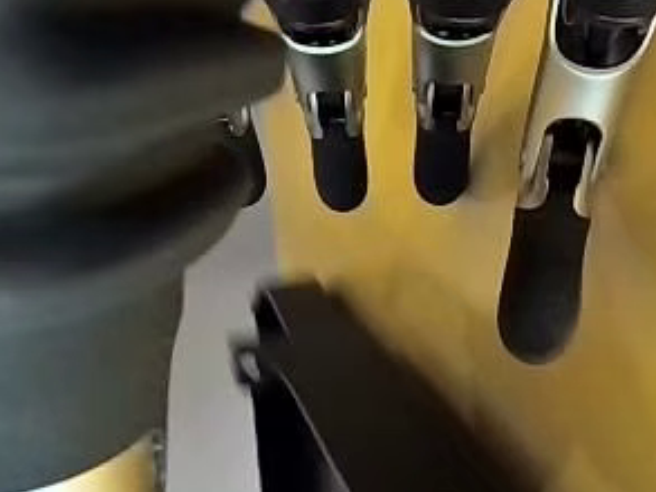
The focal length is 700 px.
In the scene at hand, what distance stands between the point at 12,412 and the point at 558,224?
0.090 meters

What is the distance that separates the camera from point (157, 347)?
6.6cm

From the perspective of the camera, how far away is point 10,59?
0.157 feet

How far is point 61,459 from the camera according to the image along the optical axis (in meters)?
0.062

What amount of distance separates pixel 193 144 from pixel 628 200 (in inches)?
3.89

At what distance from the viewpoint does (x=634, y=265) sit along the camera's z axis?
0.132 metres

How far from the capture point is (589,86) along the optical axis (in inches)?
4.27

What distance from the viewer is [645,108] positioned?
0.125 m

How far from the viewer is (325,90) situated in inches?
5.78

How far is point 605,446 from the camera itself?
0.119 meters

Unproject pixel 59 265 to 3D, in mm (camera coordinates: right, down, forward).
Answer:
(-19, 1, 52)

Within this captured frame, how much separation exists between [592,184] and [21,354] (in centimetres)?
9.5

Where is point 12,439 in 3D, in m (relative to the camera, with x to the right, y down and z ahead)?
(-0.025, 0.016, 0.059)

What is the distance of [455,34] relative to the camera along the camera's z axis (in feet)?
0.417

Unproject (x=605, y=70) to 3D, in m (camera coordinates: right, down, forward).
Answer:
(0.042, -0.026, 0.106)
